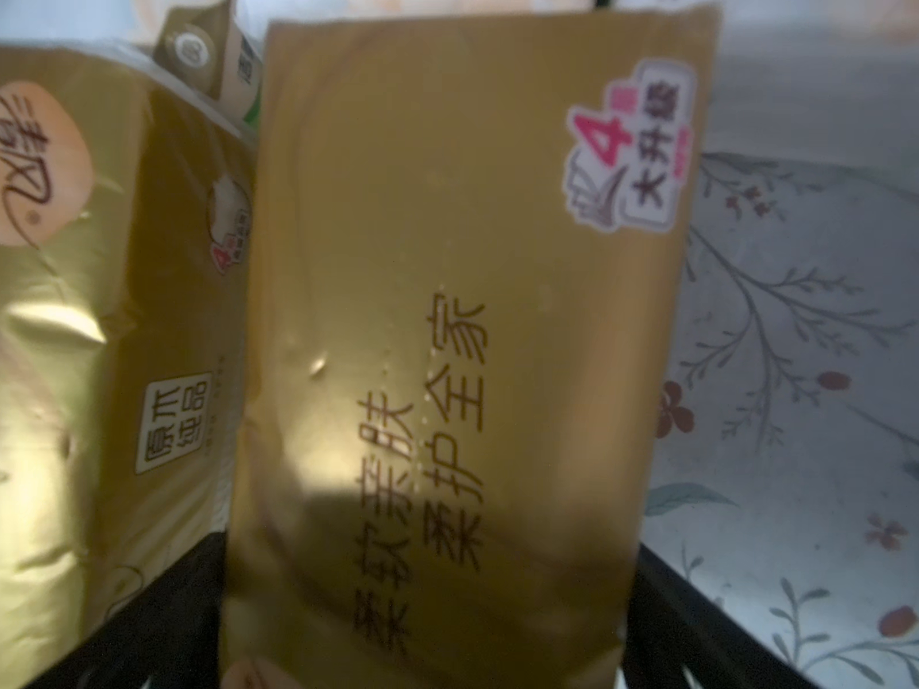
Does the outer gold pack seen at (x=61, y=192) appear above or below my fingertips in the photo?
Above.
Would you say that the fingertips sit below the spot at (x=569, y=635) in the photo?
No.
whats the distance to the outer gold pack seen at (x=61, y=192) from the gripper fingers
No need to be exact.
112 millimeters.
